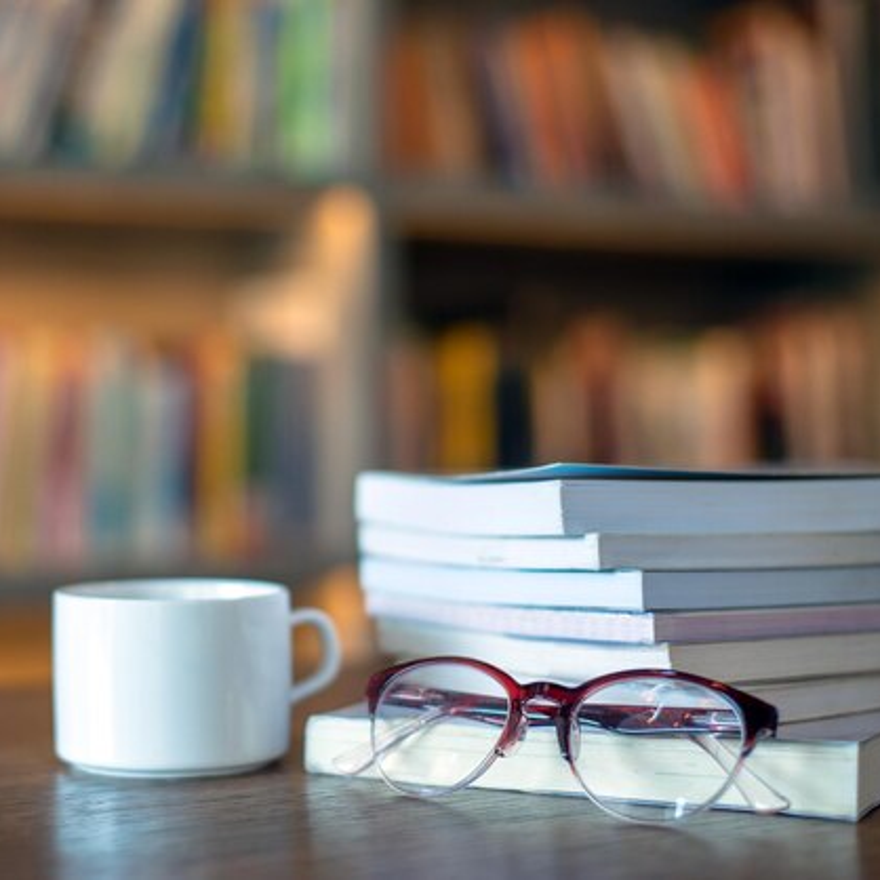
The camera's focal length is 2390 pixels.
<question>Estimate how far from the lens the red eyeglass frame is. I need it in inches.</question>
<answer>About 31.1 in.</answer>
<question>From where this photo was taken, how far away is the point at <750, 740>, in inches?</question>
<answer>Close to 30.2 in.</answer>
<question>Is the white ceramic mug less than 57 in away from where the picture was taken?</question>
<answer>Yep.</answer>
